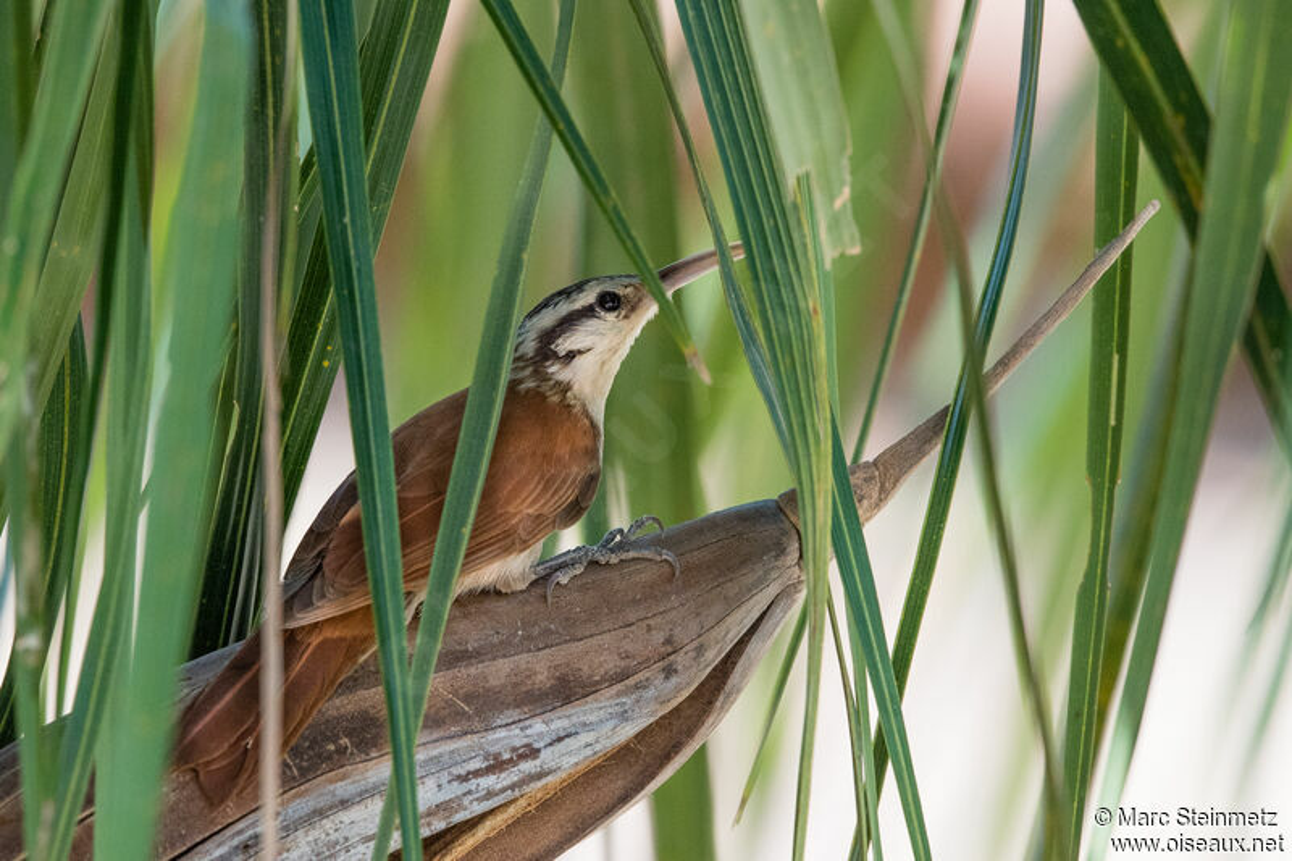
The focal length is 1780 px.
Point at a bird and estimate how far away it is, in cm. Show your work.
Location: (496, 543)
Endpoints: (176, 771), (738, 247)
Size in pixels = √((738 - 176)² + (771 - 247)²) = 768 px
Physical size ≈ 20.0 cm
Depth = focal length · physical size / size in pixels = 1780 · 20.0 / 768 = 46.4 cm
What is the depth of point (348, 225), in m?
0.298
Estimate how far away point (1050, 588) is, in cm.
56.7
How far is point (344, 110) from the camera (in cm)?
29.9
